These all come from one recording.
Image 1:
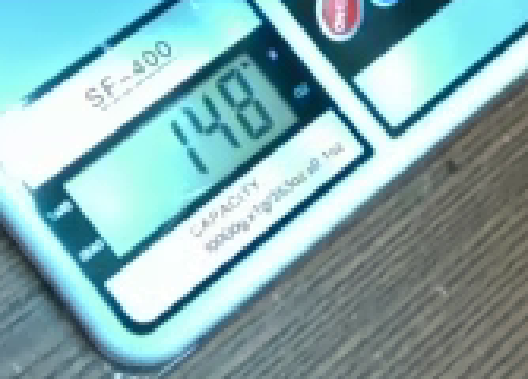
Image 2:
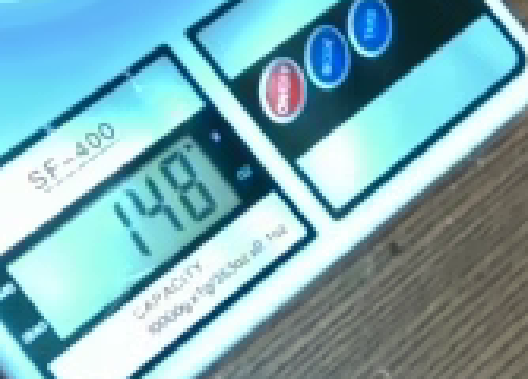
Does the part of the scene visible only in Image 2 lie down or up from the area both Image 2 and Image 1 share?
up
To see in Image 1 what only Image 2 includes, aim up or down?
up
